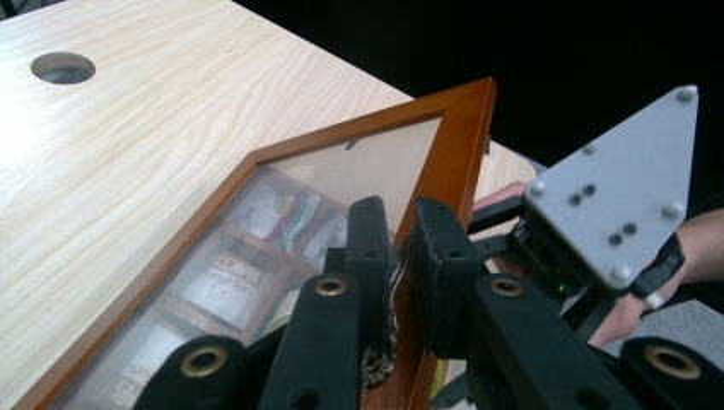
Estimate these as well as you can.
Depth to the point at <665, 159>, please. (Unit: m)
0.151
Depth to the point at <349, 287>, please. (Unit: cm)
7.2
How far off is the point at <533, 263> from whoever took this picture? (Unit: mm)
204
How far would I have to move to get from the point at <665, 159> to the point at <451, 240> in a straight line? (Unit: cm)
12.6
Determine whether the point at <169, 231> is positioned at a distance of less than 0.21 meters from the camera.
No.
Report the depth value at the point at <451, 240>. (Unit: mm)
85
